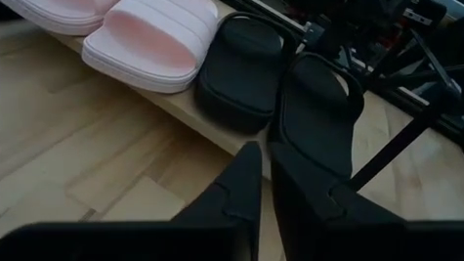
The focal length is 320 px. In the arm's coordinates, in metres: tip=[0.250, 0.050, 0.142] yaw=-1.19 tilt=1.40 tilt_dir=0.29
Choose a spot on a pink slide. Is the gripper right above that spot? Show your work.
Pink slide: pixel (147, 47)
Going straight down, the gripper lands: below the image
Gap right in the image ≈ -0.070 m
Gap up in the image ≈ 0.192 m
Image right, in the arm's axes = (cos(yaw), sin(yaw)) = (cos(-1.19), sin(-1.19)) = (0.372, -0.928)
Image up, in the arm's axes = (-sin(yaw), cos(yaw)) = (0.928, 0.372)
Move = gap right · image right + gap up · image up = -0.070 · (0.372, -0.928) + 0.192 · (0.928, 0.372) = (0.152, 0.136) m
New position = tip + move = (0.250, 0.050) + (0.152, 0.136) = (0.402, 0.186) m
Distance to move = √(0.152² + 0.136²) = 0.204 m
Lined up (within 0.02 m)? 0.204 ≥ 0.02, so no
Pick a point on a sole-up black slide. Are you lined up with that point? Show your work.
Sole-up black slide: pixel (253, 44)
Going straight down, the gripper lands: below the image
Gap right in the image ≈ 0.037 m
Gap up in the image ≈ 0.295 m
Image right, in the arm's axes = (cos(yaw), sin(yaw)) = (cos(-1.19), sin(-1.19)) = (0.372, -0.928)
Image up, in the arm's axes = (-sin(yaw), cos(yaw)) = (0.928, 0.372)
Move = gap right · image right + gap up · image up = 0.037 · (0.372, -0.928) + 0.295 · (0.928, 0.372) = (0.288, 0.075) m
New position = tip + move = (0.250, 0.050) + (0.288, 0.075) = (0.538, 0.125) m
Distance to move = √(0.288² + 0.075²) = 0.298 m
Lined up (within 0.02 m)? 0.298 ≥ 0.02, so no
